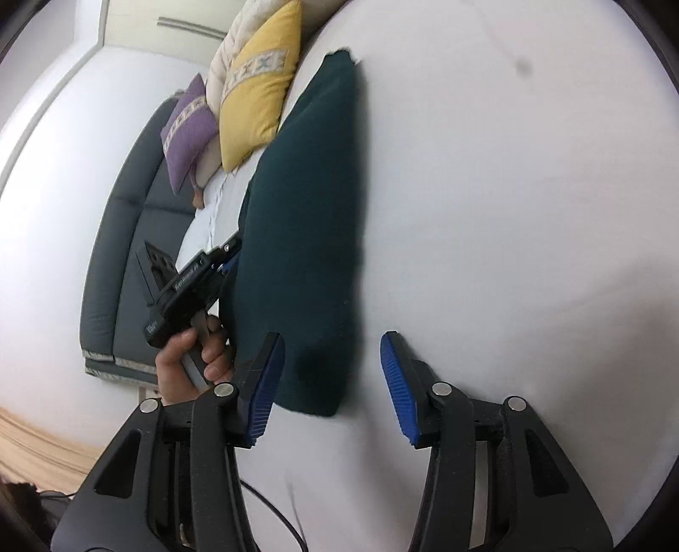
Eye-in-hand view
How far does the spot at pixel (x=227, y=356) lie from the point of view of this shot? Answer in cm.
24 centimetres

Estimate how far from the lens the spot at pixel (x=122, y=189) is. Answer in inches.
50 inches

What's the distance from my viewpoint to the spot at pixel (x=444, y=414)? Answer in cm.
6 centimetres

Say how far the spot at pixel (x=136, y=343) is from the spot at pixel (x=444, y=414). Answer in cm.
183 centimetres

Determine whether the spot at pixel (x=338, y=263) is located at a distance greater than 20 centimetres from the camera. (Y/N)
N

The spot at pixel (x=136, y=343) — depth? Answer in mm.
1272 millimetres

